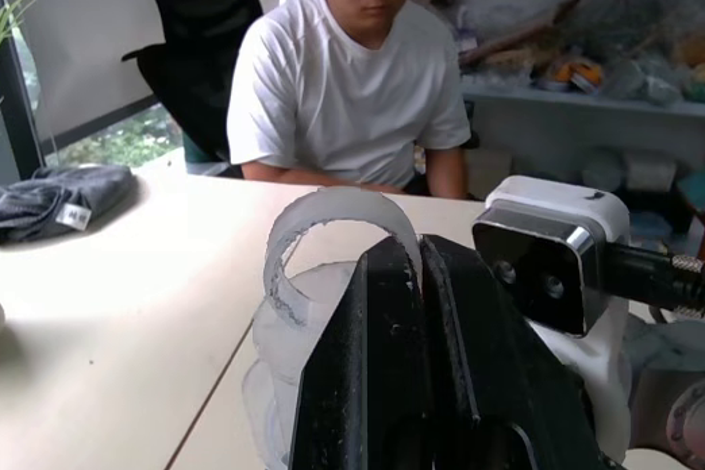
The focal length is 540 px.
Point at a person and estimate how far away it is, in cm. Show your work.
Position in the image: (341, 79)
Opposite edges: (245, 36), (455, 45)
Size in the image = √((455 − 245)² + (45 − 36)²) = 210 px
Physical size ≈ 41.2 cm
Depth = focal length × physical size ÷ size in the image = 540 × 41.2 ÷ 210 = 105.9 cm
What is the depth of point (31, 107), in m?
0.947
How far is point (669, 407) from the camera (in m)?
0.216
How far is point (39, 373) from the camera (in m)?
0.410
